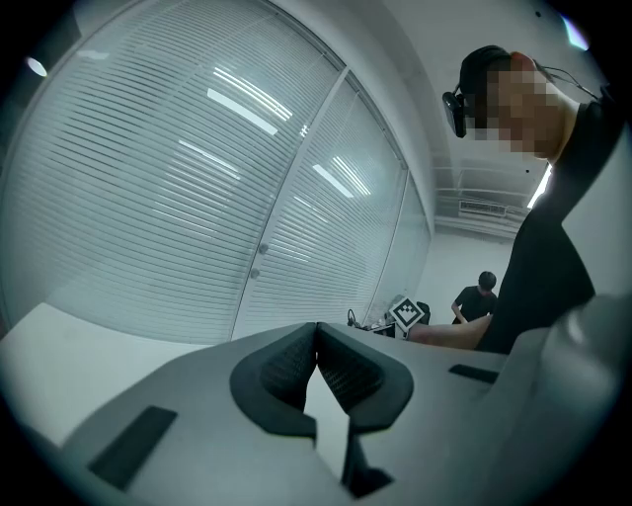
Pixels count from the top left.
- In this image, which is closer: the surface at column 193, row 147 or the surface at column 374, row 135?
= surface at column 193, row 147
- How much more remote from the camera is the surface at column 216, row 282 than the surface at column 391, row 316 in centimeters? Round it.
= 14
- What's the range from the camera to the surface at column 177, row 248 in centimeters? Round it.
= 38
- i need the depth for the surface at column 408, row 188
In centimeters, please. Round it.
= 151
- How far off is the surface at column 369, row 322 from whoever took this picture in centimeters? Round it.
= 155
